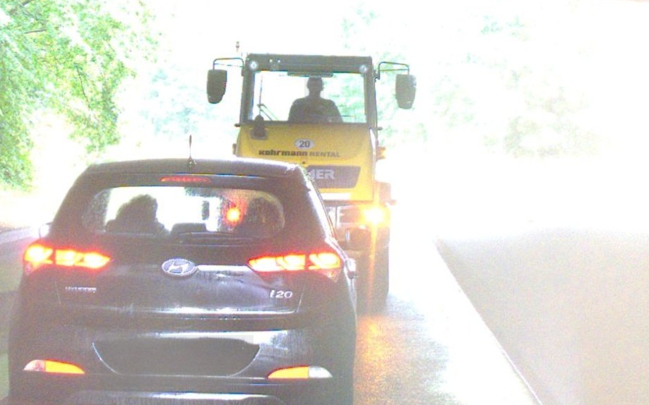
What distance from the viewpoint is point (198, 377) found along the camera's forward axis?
11.2 metres

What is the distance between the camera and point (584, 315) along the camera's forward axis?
2099cm

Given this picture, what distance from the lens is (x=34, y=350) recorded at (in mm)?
11233

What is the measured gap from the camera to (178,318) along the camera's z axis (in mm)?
11239

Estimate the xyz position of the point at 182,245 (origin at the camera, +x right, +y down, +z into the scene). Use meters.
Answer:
(-0.67, 0.20, 11.32)

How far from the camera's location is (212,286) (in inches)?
443

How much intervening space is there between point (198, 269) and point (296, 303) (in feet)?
1.61

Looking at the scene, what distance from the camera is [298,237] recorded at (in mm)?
11301

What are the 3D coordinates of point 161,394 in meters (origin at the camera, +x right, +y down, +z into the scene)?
(-0.75, 0.88, 11.21)

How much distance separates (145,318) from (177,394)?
385mm

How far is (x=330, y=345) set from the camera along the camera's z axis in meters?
11.2

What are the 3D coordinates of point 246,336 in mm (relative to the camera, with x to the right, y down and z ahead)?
(-363, 618, 11237)

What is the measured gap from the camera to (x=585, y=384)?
14846 mm

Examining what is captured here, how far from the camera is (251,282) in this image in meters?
11.3
